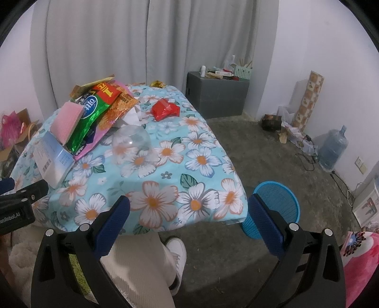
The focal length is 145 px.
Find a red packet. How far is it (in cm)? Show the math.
Pixel: (165, 110)
Opposite edges: (150, 112), (177, 105)
Size in pixels = sqrt((177 - 150)^2 + (112 - 105)^2) = 28 px
True size ≈ 6.7 cm
Depth = focal length * true size / size in pixels = 145 * 6.7 / 28 = 34.7 cm
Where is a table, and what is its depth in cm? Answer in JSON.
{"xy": [165, 189], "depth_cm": 19.2}
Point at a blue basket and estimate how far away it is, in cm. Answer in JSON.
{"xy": [277, 204], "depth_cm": 58.7}
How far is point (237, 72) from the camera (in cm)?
117.6
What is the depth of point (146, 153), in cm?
24.1
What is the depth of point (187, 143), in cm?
27.3
